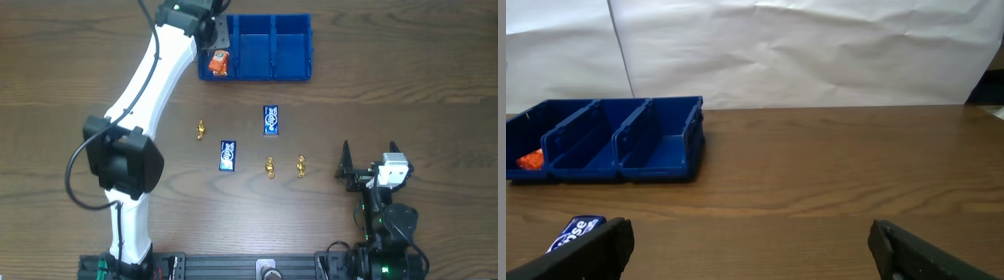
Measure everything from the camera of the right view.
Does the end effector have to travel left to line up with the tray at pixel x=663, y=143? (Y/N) Y
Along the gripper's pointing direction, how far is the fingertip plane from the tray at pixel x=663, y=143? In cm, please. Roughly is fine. 34
